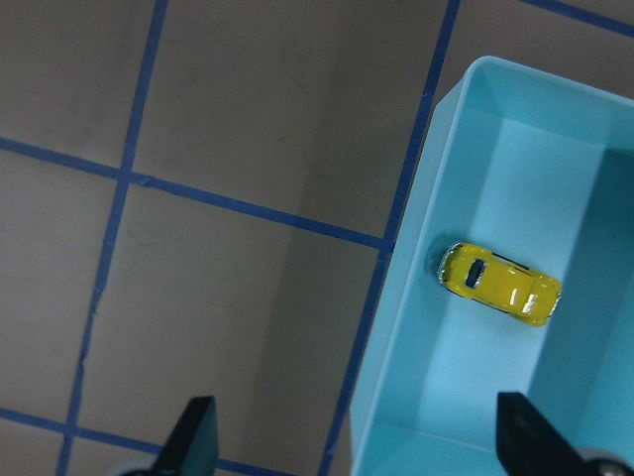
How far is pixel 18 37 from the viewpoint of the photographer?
0.381 meters

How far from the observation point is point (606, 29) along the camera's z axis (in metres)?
0.390

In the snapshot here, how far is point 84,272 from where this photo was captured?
1.343 feet

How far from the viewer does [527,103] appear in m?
0.357

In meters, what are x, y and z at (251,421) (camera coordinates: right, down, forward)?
(-0.063, 0.171, 0.432)

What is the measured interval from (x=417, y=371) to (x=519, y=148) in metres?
0.220

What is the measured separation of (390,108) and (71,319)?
34.1cm

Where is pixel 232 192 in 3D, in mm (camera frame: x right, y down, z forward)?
(-75, -41, 403)

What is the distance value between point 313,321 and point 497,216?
0.190m

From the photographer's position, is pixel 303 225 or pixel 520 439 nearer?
pixel 520 439

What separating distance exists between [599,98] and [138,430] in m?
0.465

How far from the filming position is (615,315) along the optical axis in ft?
1.388

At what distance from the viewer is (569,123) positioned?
1.218ft

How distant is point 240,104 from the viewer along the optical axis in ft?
1.291

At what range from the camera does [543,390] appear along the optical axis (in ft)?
1.415

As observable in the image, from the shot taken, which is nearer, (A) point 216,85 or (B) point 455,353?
(A) point 216,85
